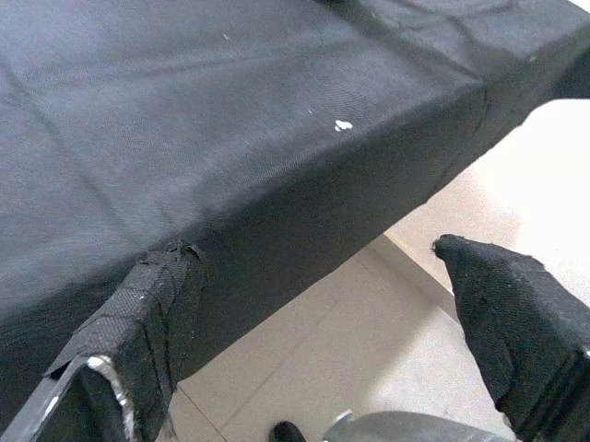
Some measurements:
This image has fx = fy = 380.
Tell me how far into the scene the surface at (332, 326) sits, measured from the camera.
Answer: 90.8 cm
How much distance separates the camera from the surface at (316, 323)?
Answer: 90.0 cm
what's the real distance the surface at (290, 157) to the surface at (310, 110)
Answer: 3.6 cm
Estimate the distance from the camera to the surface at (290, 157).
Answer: 16.1 cm
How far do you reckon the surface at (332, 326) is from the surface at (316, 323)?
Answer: 4.1 cm
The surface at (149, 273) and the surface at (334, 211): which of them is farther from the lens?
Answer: the surface at (334, 211)
